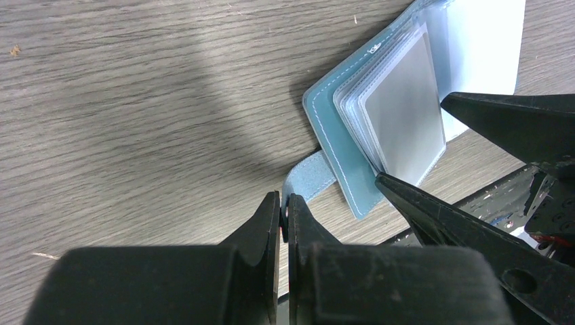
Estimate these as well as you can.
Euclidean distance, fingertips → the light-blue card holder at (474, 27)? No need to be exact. About 15 cm
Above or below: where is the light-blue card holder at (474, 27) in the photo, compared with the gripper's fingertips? Above
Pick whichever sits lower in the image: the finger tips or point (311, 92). The finger tips
